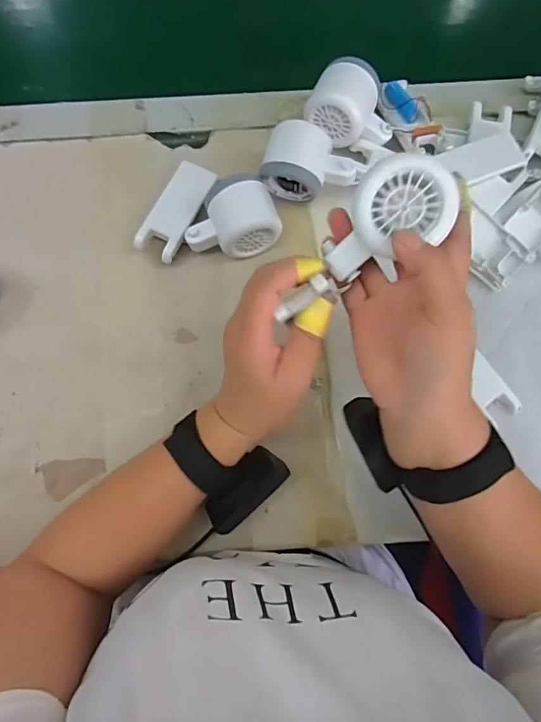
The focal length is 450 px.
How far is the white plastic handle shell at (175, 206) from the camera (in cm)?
43.5
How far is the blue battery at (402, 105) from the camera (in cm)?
45.0
